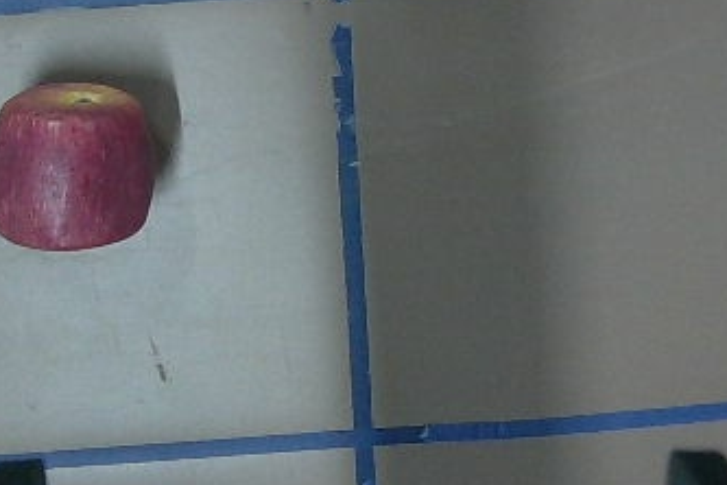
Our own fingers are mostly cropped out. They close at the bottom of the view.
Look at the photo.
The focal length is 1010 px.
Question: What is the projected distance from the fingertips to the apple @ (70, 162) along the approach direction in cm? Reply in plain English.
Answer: The along-axis distance from the fingertips to the apple @ (70, 162) works out to 28.1 centimetres.

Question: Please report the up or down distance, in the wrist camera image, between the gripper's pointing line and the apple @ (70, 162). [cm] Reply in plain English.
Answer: Looking through the wrist camera, the vertical separation between the gripper's forward line and the apple @ (70, 162) is 0.6 centimetres up.

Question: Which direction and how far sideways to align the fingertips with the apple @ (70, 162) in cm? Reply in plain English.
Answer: To line the gripper up with the apple @ (70, 162), it needs to move 10.0 centimetres left.

